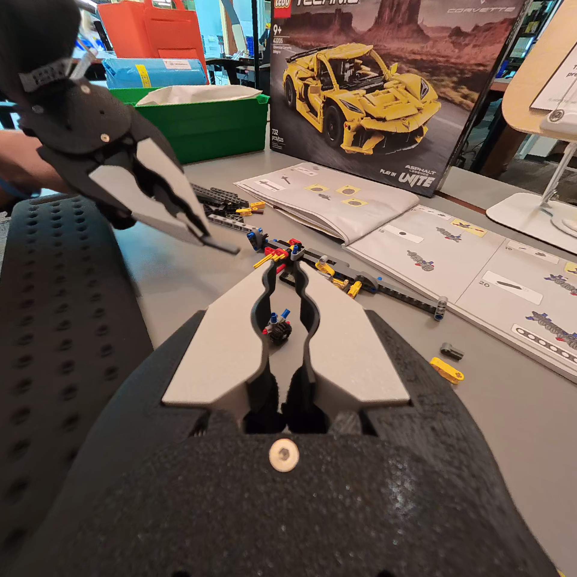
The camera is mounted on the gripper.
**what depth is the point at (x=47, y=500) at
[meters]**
about 0.12 m

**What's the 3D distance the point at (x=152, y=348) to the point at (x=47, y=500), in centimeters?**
about 10 cm

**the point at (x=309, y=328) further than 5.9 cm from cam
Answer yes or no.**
yes

